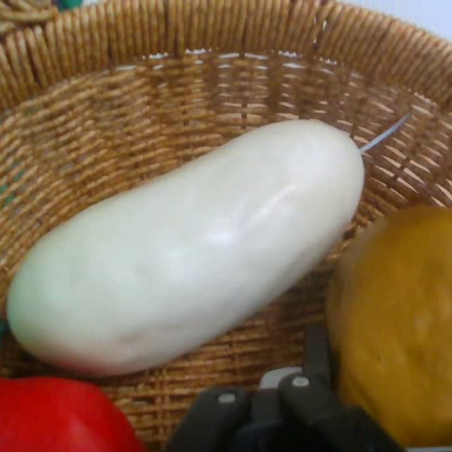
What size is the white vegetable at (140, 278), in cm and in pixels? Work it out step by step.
Real span ≈ 12.5 cm
Edges: (17, 338), (363, 171)
Span in the image = sqrt((363 - 17)^2 + (338 - 171)^2) = 384 px
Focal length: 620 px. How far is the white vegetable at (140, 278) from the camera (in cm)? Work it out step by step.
Depth = focal length * real span / span in the image = 620 * 12.5 / 384 = 20.2 cm
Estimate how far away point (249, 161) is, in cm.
20.2
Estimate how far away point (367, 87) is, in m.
0.23
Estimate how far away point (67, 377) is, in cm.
20.9
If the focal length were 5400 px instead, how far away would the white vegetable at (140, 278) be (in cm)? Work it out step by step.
Depth = focal length * real span / span in the image = 5400 * 12.5 / 384 = 175.8 cm
